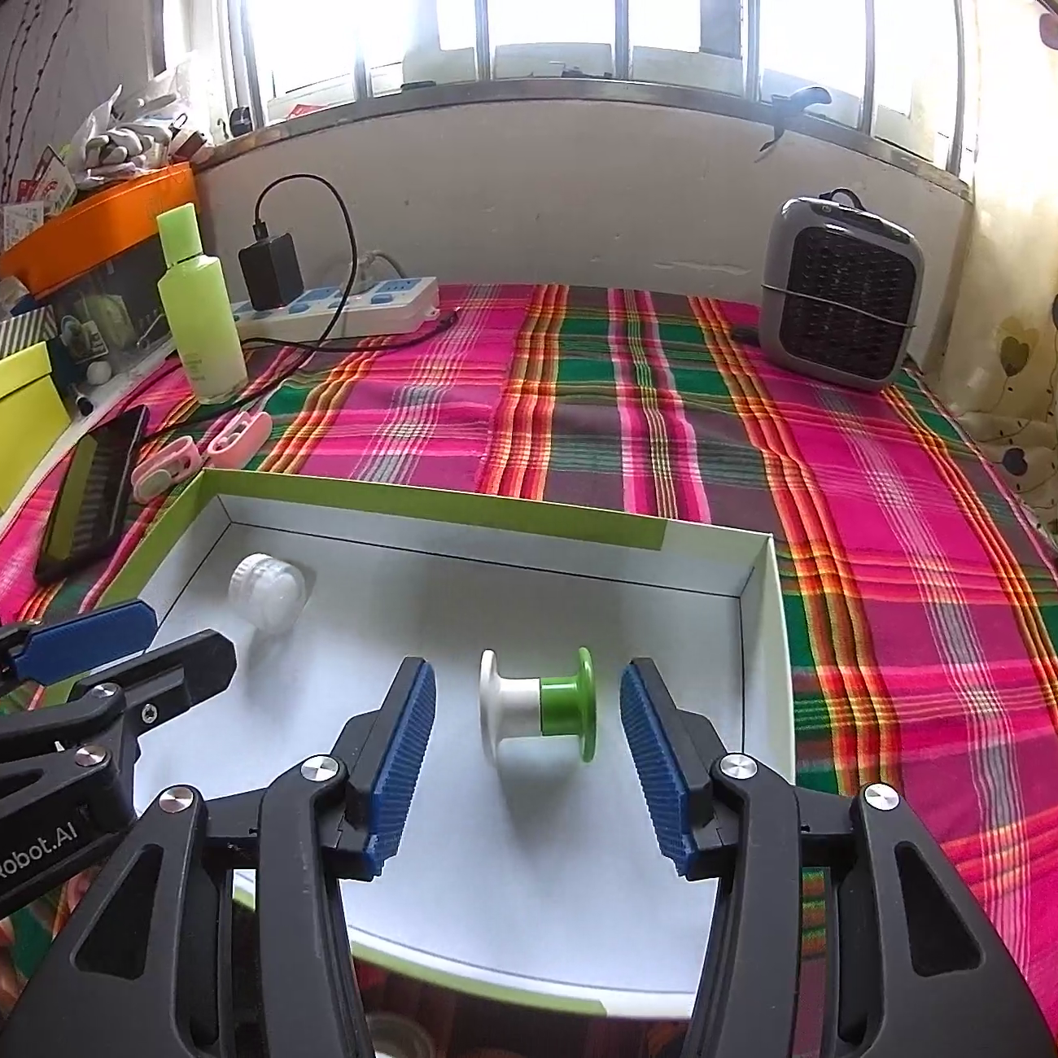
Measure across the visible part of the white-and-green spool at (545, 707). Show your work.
Physical size ≈ 3.1 cm
Edge pixels: (479, 710), (595, 706)
Apparent size = √((595 - 479)² + (710 - 706)²) = 116 px
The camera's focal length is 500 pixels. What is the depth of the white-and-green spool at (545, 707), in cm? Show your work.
Distance = focal length × physical size / apparent size = 500 × 3.1 / 116 = 13.4 cm
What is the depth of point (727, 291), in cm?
47.7
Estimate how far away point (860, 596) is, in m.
0.18
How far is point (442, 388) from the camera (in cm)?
29.8
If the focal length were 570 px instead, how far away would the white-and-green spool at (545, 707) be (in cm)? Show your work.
Distance = focal length × physical size / apparent size = 570 × 3.1 / 116 = 15.2 cm
